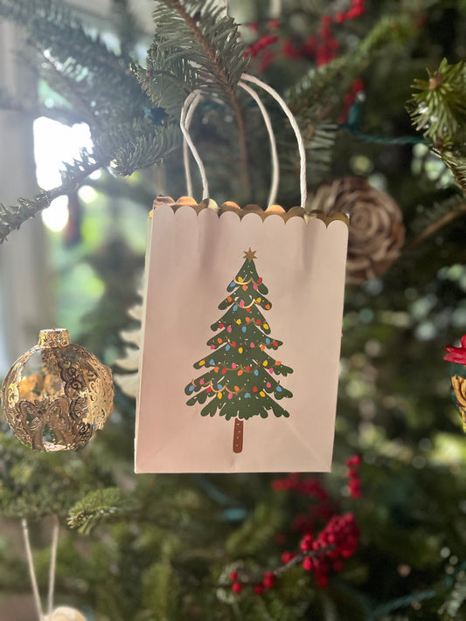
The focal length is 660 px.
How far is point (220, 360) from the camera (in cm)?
39.4
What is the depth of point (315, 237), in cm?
39.4
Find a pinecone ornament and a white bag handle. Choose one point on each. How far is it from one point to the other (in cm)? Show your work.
Pinecone ornament: at (364, 225), depth ≈ 50.8 cm
White bag handle: at (274, 94), depth ≈ 38.5 cm
Offset in the image plane ≈ 9.7 cm
Depth offset = 50.8 - 38.5 = 12.3 cm
Straight-line distance = sqrt(offset in the image plane^2 + depth offset^2) = sqrt(9.7^2 + 12.3^2) = 15.7 cm
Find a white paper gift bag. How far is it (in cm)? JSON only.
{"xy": [240, 339], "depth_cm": 39.4}
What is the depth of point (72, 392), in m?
0.391
